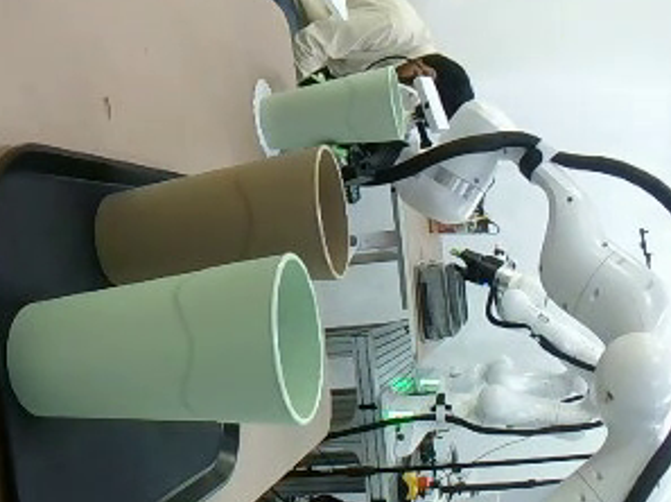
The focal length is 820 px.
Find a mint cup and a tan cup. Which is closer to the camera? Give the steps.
Mint cup: at (218, 344), depth ≈ 38.4 cm
Tan cup: at (279, 204), depth ≈ 48.4 cm
Depths: 38.4 < 48.4
Answer: mint cup
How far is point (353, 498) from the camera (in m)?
2.560
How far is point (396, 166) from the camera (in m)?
1.033
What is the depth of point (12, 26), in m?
0.459
